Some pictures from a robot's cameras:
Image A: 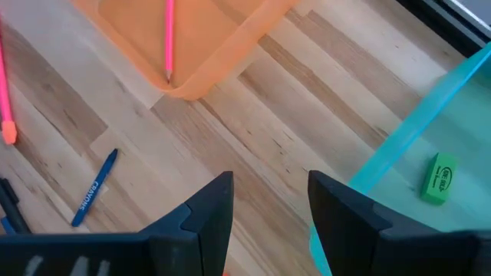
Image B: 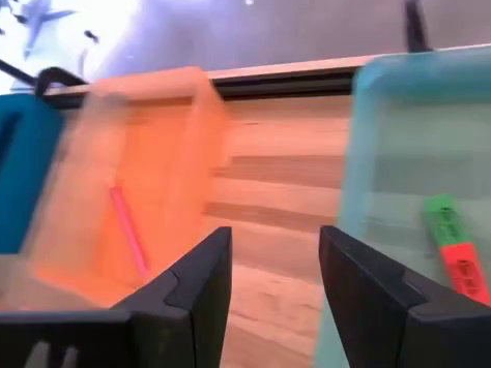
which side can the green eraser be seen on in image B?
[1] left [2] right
[2] right
